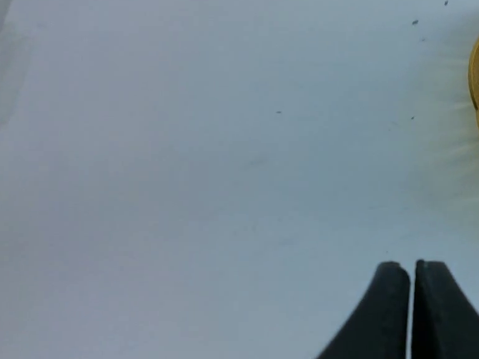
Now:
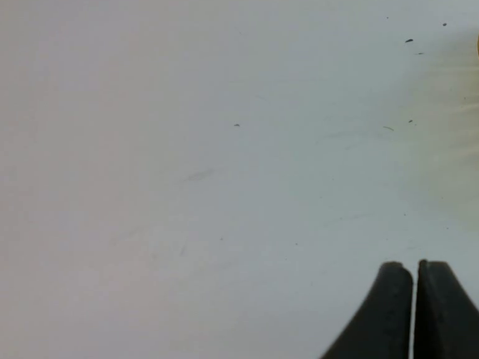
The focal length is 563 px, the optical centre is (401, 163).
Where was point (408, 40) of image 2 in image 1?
[414, 21]
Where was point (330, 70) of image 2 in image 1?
[347, 57]
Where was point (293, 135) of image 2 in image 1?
[321, 129]
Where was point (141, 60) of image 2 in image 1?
[191, 37]
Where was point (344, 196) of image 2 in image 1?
[360, 190]
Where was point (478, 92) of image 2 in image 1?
[465, 89]
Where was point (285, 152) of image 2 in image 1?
[316, 146]
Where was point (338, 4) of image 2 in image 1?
out of view
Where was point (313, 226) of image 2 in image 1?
[339, 216]
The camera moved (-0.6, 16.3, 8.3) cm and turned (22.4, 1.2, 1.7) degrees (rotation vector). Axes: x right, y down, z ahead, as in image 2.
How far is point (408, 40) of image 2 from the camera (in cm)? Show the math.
Match in image 1: (414, 21)
Lens distortion: small
Corrected for the turn = (414, 21) rotated by (-22.4, -1.2, -1.7) degrees = (401, 244)
Disparity in y = 244 - 40 = 204 px
Pixels from centre = 244 - 163 = 81 px
Depth = (focal length × move down - pixels from centre × move ahead) / disparity = (563 × 16.3 - 81 × 8.3) / 204 = (9176.9 - 672.3) / 204 = 8504.6 / 204 = 41.7 cm
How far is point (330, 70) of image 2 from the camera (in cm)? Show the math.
Match in image 1: (347, 57)
Lens distortion: small
Corrected for the turn = (347, 57) rotated by (-22.4, -1.2, -1.7) degrees = (335, 282)
Disparity in y = 282 - 70 = 212 px
Pixels from centre = 282 - 163 = 119 px
Depth = (focal length × move down - pixels from centre × move ahead) / disparity = (563 × 16.3 - 119 × 8.3) / 212 = (9176.9 - 987.7) / 212 = 8189.2 / 212 = 38.6 cm
